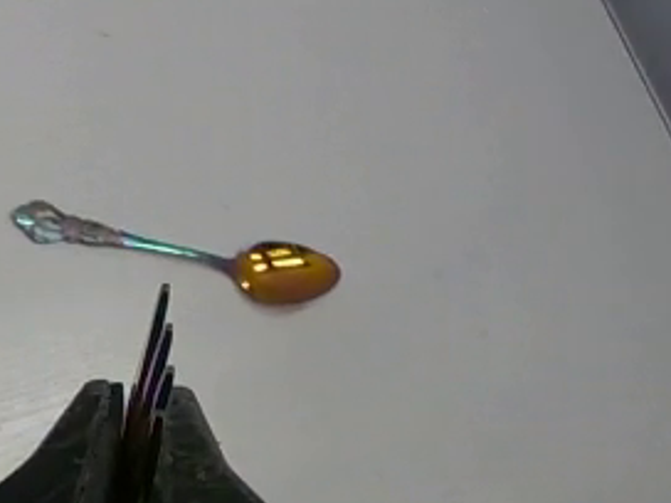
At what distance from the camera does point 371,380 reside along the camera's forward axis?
0.506 metres

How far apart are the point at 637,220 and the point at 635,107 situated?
0.337 ft

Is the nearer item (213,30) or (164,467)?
(164,467)

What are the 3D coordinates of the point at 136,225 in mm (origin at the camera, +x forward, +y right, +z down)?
(453, -95, -12)

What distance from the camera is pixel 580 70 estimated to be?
74.0 cm

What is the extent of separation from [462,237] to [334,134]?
0.101m

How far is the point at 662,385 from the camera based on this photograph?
25.82 inches

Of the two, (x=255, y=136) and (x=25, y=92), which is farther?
(x=255, y=136)

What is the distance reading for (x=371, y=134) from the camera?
57.6cm

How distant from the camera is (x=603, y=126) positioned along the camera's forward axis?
72.9 centimetres

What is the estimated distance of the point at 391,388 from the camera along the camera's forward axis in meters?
0.512

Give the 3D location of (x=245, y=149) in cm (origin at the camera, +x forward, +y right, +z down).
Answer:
(51.2, -4.9, -5.4)

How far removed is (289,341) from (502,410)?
14.4 cm

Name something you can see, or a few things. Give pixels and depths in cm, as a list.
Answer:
- spoon (198,247): 47.0 cm

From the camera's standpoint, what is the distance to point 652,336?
67.0 centimetres

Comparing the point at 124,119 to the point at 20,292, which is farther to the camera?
the point at 124,119

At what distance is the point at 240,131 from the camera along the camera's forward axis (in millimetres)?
516

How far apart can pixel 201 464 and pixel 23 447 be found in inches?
11.83
